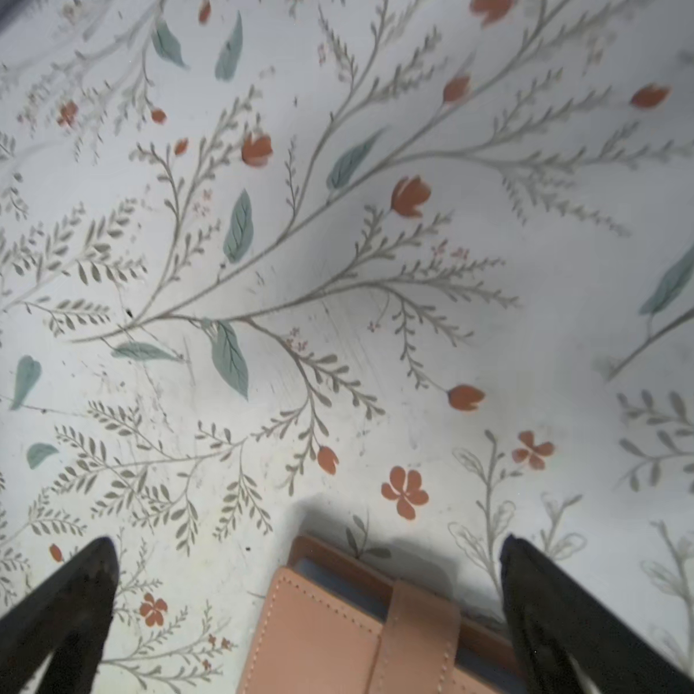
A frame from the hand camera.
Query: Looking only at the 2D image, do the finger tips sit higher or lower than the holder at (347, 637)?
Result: The finger tips are higher in the 2D image.
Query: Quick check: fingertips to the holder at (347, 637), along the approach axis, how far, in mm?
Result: 12 millimeters from the fingertips.
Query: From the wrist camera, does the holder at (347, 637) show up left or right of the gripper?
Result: I'd say right.
